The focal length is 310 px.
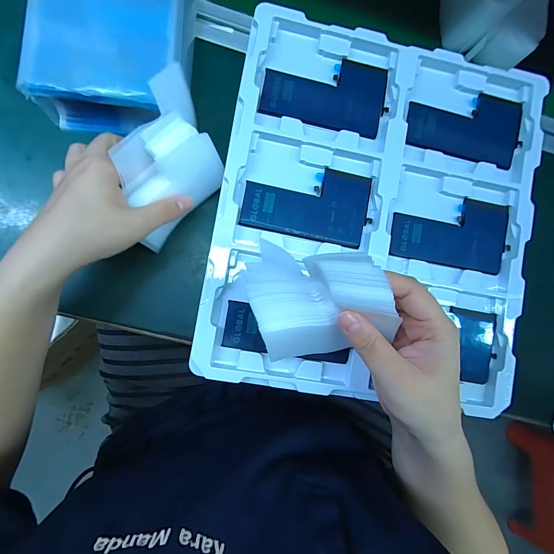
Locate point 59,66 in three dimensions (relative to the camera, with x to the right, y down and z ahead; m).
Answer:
(-0.184, -0.177, 0.263)

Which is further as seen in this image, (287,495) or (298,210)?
(298,210)

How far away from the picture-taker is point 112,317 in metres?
0.297

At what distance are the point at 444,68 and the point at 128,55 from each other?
288 mm

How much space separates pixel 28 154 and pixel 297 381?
324mm

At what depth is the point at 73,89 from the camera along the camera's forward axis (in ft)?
0.866

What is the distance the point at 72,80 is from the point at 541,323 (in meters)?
0.551

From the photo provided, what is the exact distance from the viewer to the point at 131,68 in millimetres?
273

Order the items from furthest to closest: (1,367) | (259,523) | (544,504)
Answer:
(544,504) > (1,367) > (259,523)

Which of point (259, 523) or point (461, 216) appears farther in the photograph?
point (461, 216)

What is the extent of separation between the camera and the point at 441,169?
28.3cm

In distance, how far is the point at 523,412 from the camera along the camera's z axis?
1.230ft

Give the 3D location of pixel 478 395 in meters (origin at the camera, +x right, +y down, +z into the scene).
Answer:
(0.183, 0.107, 0.282)

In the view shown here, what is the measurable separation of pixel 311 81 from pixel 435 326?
0.767 ft

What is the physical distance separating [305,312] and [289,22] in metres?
0.254

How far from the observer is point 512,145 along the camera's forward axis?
0.300 m

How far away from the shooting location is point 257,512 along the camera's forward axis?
0.196m

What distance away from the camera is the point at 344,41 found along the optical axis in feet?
0.918

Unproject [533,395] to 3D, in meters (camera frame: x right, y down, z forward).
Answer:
(0.304, 0.140, 0.369)

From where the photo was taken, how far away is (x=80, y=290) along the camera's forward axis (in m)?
0.290

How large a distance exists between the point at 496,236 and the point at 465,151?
0.281 ft

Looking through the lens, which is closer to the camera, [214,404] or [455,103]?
[455,103]

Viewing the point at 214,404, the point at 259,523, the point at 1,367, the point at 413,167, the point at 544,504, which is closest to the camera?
the point at 259,523
